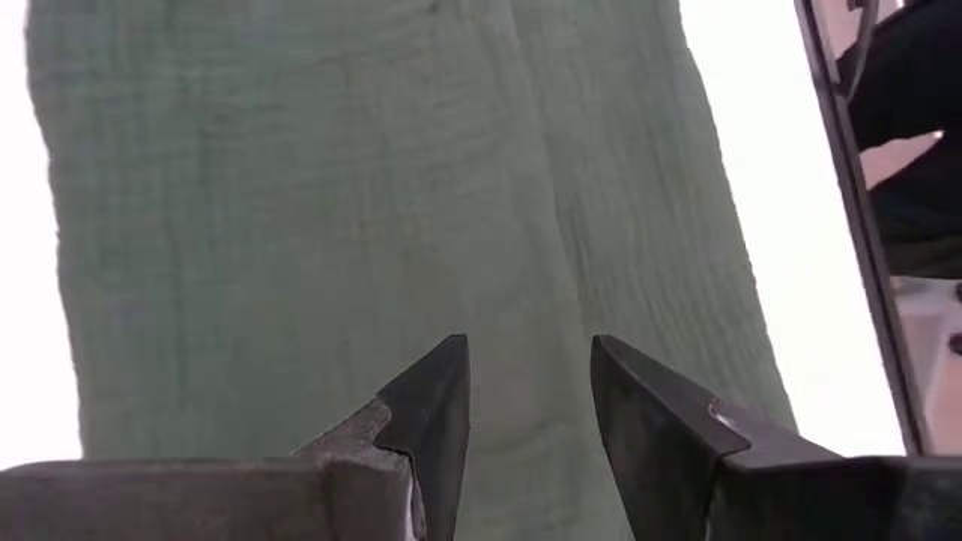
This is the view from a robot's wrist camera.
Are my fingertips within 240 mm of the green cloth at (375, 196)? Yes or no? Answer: yes
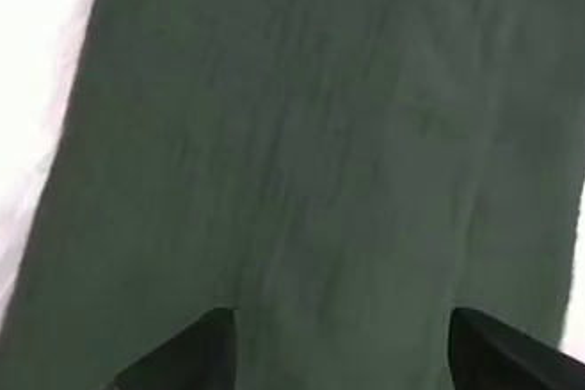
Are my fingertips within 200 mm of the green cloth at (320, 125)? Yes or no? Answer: yes
